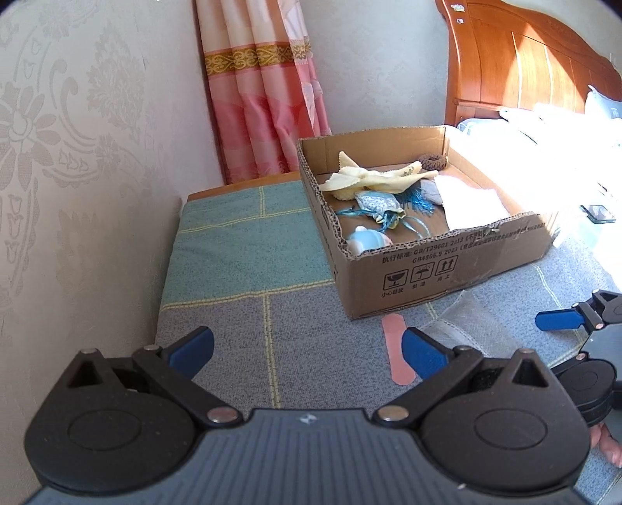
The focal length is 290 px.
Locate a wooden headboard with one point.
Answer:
(525, 66)

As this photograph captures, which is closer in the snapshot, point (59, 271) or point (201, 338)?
point (201, 338)

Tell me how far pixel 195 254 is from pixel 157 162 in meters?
0.148

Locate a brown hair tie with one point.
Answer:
[434,161]

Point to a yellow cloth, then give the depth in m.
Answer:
[369,179], 0.309 m

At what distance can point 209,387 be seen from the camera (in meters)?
0.210

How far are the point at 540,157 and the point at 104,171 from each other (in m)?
1.136

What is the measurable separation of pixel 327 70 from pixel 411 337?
1169 millimetres

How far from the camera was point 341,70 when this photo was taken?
984 mm

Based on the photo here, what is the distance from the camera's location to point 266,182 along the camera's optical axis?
430 millimetres

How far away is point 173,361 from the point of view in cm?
9.3

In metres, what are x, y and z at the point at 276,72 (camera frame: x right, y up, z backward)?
(-0.080, 0.485, -0.632)

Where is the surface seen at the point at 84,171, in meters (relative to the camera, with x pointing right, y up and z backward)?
(-0.192, 0.076, -0.186)

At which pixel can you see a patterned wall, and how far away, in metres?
(78, 175), 0.177 metres

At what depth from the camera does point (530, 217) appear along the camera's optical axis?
20.3 cm

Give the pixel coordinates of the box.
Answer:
(447, 268)

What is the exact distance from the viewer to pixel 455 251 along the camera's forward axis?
20.9cm

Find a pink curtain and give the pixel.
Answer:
[264, 89]

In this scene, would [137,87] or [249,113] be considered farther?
[249,113]

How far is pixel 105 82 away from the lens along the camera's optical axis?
0.663 ft

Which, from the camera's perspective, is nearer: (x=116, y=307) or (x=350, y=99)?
(x=116, y=307)

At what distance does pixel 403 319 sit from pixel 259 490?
0.219 m

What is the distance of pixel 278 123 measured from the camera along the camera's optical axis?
28.27 inches
